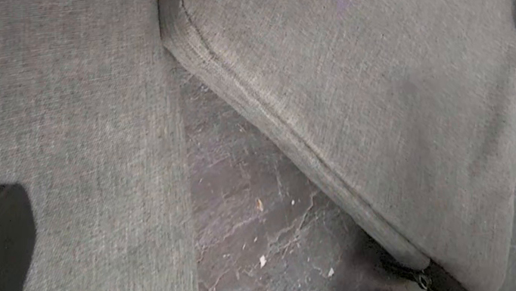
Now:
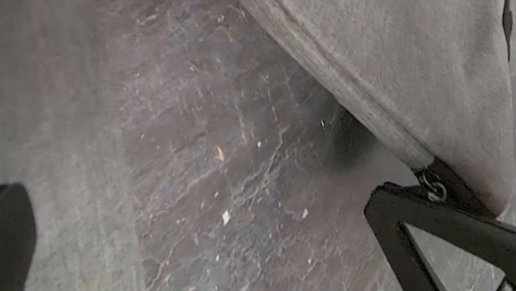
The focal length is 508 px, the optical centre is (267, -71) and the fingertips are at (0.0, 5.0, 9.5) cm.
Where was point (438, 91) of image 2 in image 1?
[438, 200]
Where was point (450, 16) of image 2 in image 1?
[462, 121]
